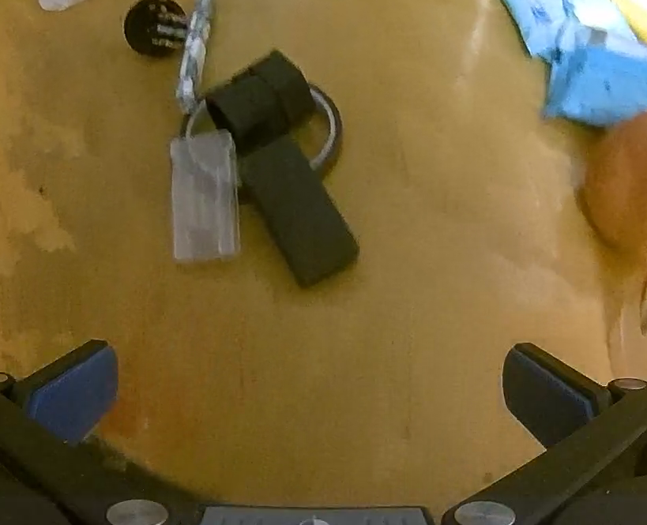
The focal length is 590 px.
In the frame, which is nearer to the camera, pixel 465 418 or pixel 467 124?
pixel 465 418

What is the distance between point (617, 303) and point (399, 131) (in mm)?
153

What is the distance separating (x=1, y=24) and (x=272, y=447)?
0.380 metres

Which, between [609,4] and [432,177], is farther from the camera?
[609,4]

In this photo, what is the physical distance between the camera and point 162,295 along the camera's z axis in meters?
0.284

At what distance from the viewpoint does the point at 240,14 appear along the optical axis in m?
0.380

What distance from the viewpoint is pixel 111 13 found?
0.387 m

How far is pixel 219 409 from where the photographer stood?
25.7 centimetres

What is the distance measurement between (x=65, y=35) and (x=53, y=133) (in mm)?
96

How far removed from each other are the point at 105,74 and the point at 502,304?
0.922ft

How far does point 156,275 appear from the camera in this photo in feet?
0.947

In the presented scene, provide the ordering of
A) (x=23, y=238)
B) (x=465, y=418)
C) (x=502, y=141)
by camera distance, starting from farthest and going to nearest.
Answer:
1. (x=502, y=141)
2. (x=23, y=238)
3. (x=465, y=418)

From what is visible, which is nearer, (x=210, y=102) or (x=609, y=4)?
(x=210, y=102)

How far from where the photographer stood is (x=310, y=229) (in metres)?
0.276

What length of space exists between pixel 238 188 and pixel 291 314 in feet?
0.236

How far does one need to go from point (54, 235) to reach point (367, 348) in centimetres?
17.8

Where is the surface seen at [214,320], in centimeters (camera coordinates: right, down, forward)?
(-5.1, 2.8, 27.7)

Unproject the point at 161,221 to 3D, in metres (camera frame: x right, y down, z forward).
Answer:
(-0.085, -0.021, 0.303)

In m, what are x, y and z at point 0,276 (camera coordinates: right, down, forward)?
(-0.175, 0.011, 0.289)

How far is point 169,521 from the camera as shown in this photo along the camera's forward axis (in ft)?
0.182

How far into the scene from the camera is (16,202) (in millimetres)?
311

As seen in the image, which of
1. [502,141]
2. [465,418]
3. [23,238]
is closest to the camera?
[465,418]

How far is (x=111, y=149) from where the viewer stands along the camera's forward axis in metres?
0.326
